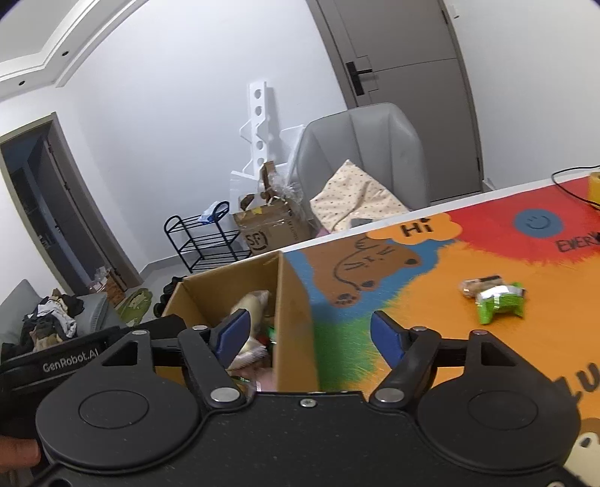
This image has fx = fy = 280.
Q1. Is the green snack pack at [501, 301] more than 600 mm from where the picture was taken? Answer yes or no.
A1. no

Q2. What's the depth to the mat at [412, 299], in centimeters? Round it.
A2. 34 cm from the camera.

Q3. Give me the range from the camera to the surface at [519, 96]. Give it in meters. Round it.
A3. Somewhere near 0.92 m.

